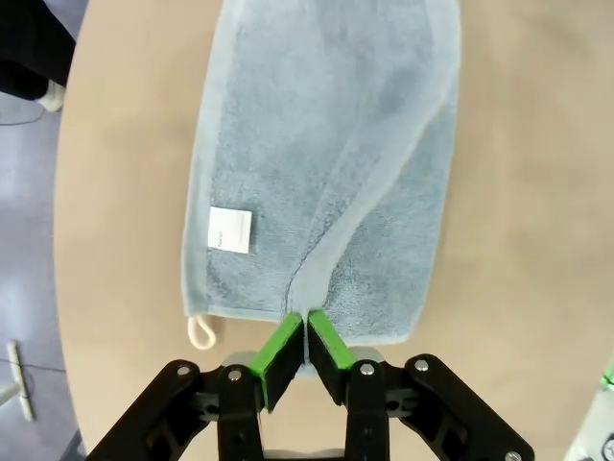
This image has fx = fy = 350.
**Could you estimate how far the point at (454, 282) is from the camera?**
In camera coordinates, the point at (454, 282) has a depth of 261 millimeters.

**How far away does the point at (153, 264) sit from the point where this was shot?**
The scene depth at the point at (153, 264) is 264 millimeters.

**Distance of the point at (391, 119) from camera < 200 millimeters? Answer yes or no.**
no

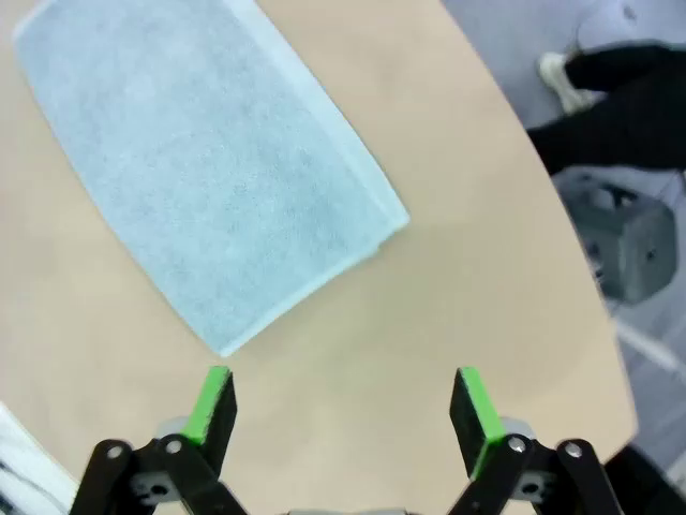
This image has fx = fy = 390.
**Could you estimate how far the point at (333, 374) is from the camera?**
In camera coordinates, the point at (333, 374) has a depth of 314 millimeters.

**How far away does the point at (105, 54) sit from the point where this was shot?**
The scene depth at the point at (105, 54) is 231 millimeters.

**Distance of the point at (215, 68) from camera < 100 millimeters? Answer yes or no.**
no

